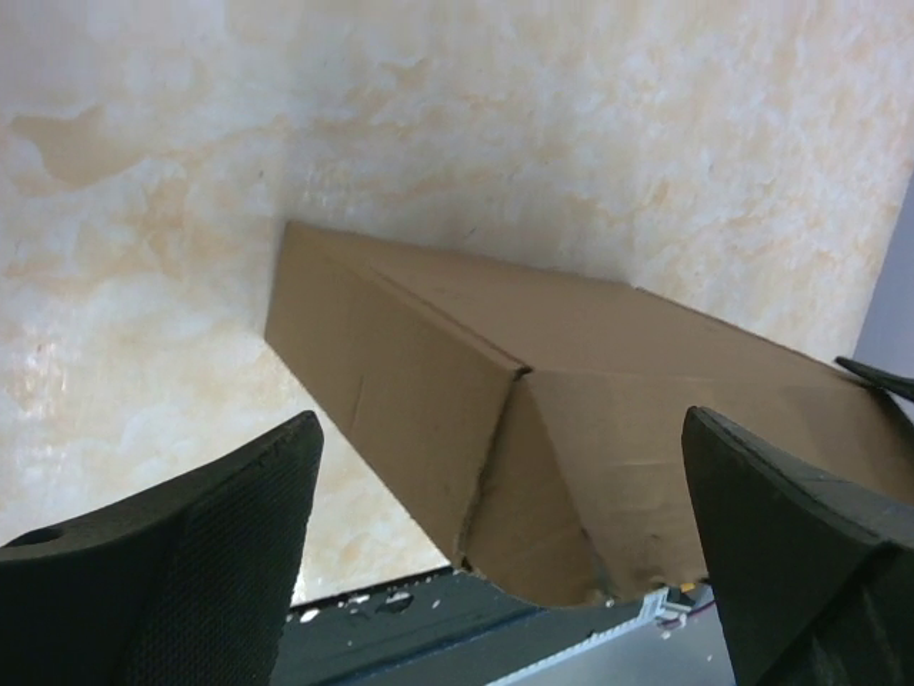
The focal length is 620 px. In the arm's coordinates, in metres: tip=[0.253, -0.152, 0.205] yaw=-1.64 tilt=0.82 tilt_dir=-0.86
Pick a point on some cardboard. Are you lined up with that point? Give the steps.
Cardboard: pixel (506, 379)
Going straight down, the gripper lands at: (259, 280)
Offset right in the image ≈ 0.012 m
Offset up in the image ≈ 0.004 m
Image right, in the arm's axes = (cos(yaw), sin(yaw)) = (cos(-1.64), sin(-1.64)) = (-0.069, -0.998)
Image up, in the arm's axes = (-sin(yaw), cos(yaw)) = (0.998, -0.069)
Move = offset right · image right + offset up · image up = 0.012 · (-0.069, -0.998) + 0.004 · (0.998, -0.069) = (0.003, -0.012) m
New position = tip + move = (0.253, -0.152) + (0.003, -0.012) = (0.256, -0.164) m
Length of the move = √(0.003² + (-0.012)²) = 0.012 m
Lined up (within 0.02 m)? 0.012 < 0.02, so yes
